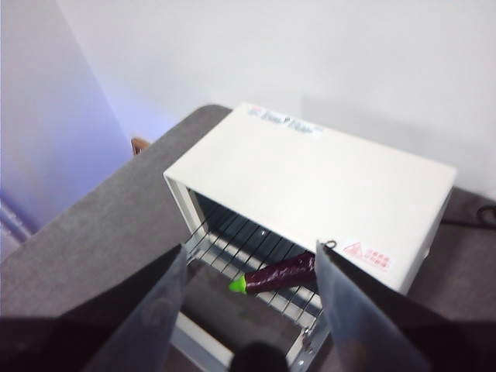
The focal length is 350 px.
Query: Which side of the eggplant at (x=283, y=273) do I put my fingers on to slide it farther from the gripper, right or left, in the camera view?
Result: Left.
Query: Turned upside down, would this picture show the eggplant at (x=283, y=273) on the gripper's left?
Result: Yes.
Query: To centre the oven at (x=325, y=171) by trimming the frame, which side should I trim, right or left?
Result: Left.
